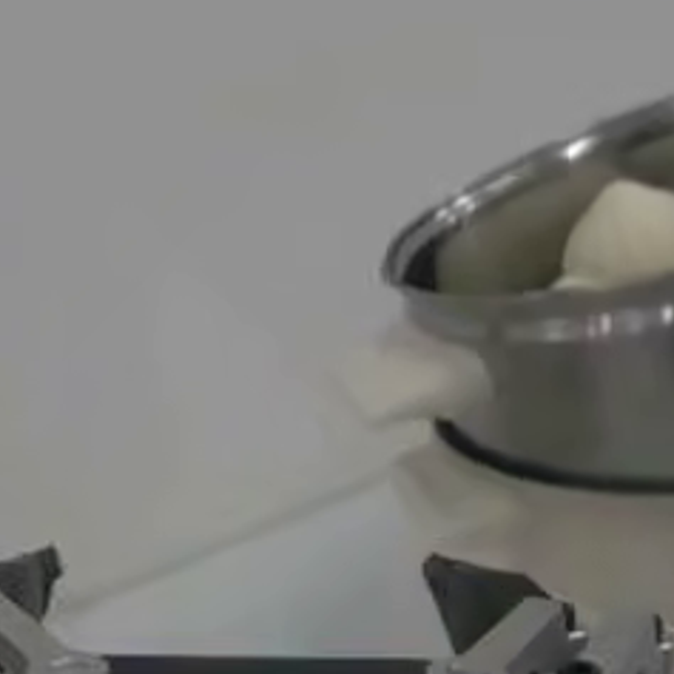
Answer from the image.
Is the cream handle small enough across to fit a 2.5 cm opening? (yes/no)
No
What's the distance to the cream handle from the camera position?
35.4 cm
